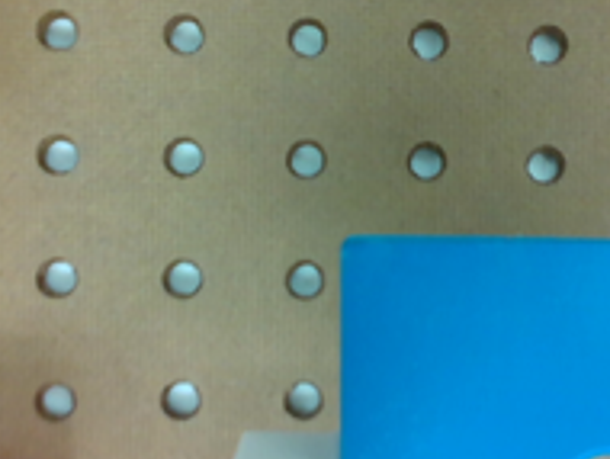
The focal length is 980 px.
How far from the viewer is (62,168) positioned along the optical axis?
0.208 meters

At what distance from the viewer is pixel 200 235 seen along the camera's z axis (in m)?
0.206

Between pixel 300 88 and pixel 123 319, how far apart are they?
0.060 metres

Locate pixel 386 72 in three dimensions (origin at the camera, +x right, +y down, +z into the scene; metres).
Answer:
(0.017, -0.033, 0.205)

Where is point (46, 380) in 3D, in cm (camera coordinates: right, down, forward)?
(-5.3, 3.1, 20.7)

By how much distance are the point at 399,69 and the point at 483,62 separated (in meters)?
0.018

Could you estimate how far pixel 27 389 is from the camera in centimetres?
20.8

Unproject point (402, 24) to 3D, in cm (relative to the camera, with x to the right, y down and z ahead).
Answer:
(2.1, -4.3, 20.5)

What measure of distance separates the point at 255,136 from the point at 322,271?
32 millimetres

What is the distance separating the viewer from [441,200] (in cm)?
20.7

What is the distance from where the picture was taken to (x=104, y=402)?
0.682 ft

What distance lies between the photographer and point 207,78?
20.5 cm

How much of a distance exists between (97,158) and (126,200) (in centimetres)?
1.0

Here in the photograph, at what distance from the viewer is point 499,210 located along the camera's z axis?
0.207 meters

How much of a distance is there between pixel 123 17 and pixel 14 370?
76 millimetres

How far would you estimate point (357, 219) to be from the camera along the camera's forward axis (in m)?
0.207

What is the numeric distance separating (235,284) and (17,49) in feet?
0.214

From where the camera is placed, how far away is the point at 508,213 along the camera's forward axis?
8.14 inches
